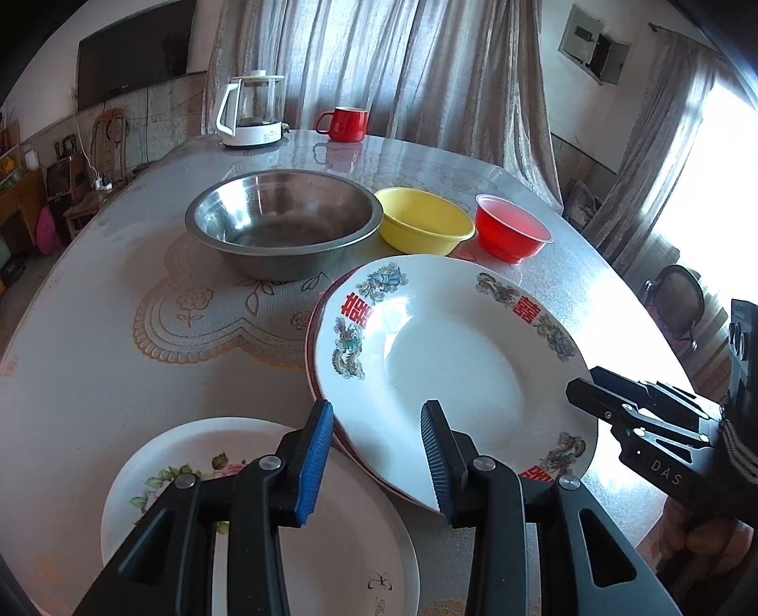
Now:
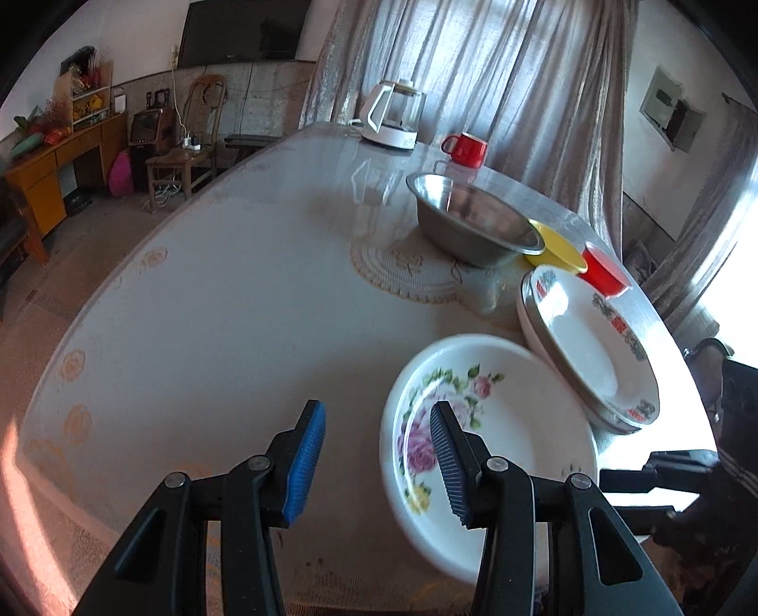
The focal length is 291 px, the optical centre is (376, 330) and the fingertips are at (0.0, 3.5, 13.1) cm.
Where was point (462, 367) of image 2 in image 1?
[202, 459]
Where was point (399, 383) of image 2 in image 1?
[108, 502]
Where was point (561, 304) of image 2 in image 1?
[413, 309]
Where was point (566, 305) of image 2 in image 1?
[424, 307]
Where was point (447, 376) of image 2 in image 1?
[184, 471]
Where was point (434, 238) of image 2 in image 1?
[229, 262]
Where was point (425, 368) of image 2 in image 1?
[141, 474]
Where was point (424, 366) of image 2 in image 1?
[138, 474]
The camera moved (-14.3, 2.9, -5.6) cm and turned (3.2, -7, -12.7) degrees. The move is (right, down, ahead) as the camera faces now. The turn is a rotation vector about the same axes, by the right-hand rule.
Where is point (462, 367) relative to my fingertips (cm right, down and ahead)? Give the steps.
In image 1: (202, 459)
Lens distortion: too large to triangulate
Estimated depth ≈ 17.4 cm
Right of the camera ≈ 5.4 cm
Down from the camera ≈ 2.3 cm
From the fingertips = (right, down, depth) - fingertips = (5.4, 2.3, 17.4) - (0.0, 3.5, 13.1) = (5.4, -1.2, 4.3) cm
Is that point where the fingertips would close? no
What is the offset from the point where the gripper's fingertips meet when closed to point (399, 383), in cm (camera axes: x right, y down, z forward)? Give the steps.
In image 1: (108, 502)
Lens distortion: too large to triangulate
Estimated depth ≈ 14.2 cm
Right of the camera = (x - centre x) × depth / focal length = (399 - 376) × 14.2 / 291 = 1.1 cm
Down from the camera = (y - centre y) × depth / focal length = (383 - 330) × 14.2 / 291 = 2.6 cm
From the fingertips = (right, down, depth) - fingertips = (1.1, 2.6, 14.2) - (0.0, 3.5, 13.1) = (1.1, -0.9, 1.1) cm
Is that point where the fingertips would close? maybe
